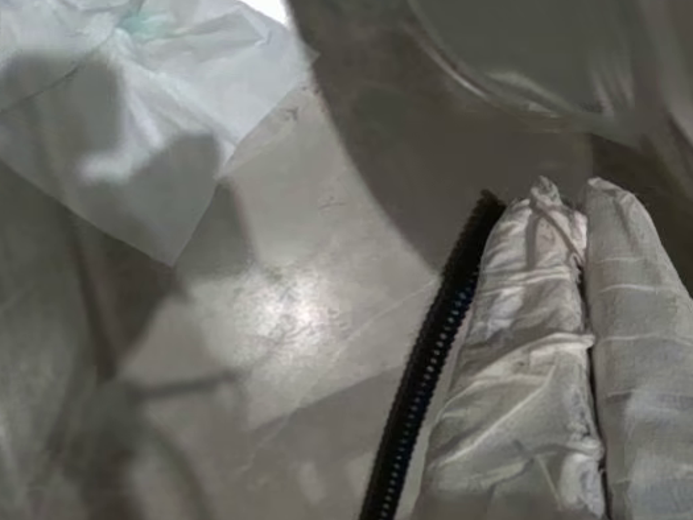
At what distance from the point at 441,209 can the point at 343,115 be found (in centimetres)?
8.6

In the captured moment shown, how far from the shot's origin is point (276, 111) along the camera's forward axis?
539 mm

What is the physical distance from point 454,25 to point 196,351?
0.254 metres

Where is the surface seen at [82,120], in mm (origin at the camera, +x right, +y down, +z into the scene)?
(-148, -79, 521)

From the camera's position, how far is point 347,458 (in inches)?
23.29

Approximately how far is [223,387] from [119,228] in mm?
116

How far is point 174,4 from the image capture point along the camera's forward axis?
517mm

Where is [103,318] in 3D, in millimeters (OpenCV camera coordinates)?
(-143, 36, 547)

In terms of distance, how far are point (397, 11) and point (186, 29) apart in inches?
4.97

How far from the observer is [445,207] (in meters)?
0.557

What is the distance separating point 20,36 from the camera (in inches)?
19.93

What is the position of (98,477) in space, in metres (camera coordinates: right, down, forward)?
(-0.151, 0.136, 0.566)

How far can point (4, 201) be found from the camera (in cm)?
52.7

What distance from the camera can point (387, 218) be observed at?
557 mm

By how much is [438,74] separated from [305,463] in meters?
0.272

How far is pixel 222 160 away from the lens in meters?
0.538

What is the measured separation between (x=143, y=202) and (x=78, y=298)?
7.0 centimetres

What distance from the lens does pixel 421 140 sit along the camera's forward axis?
0.554 metres
